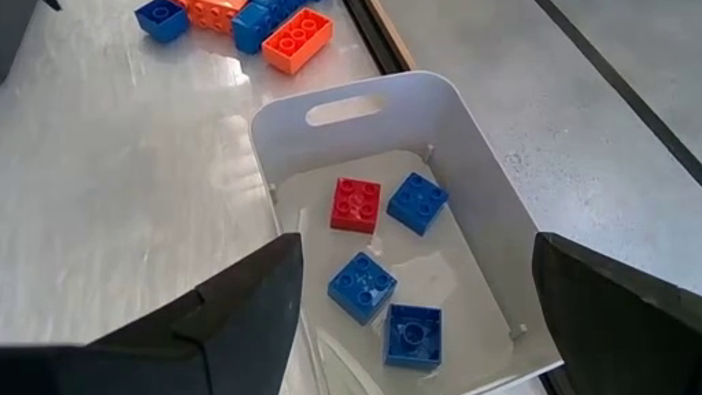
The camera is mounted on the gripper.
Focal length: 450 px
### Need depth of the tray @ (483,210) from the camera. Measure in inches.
11.2

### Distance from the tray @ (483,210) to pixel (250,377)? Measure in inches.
9.2

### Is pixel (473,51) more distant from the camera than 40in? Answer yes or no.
Yes

